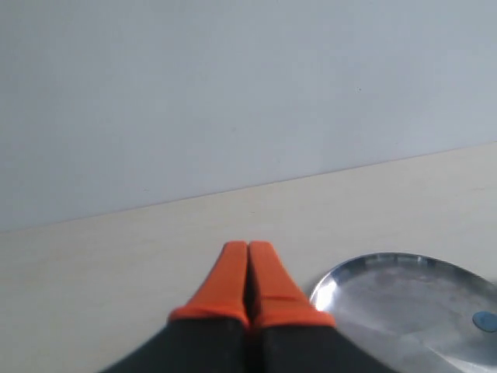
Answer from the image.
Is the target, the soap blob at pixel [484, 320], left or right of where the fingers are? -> right
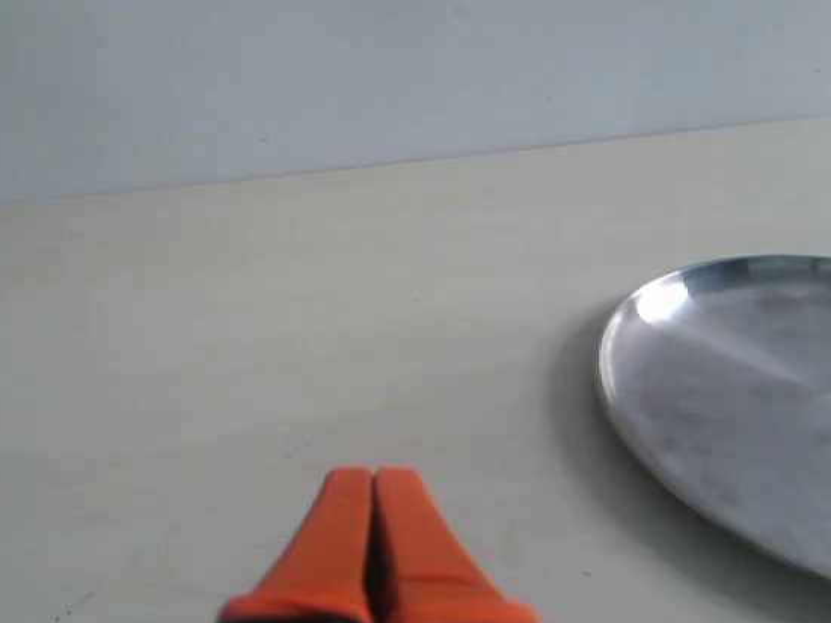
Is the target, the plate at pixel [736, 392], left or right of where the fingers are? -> right
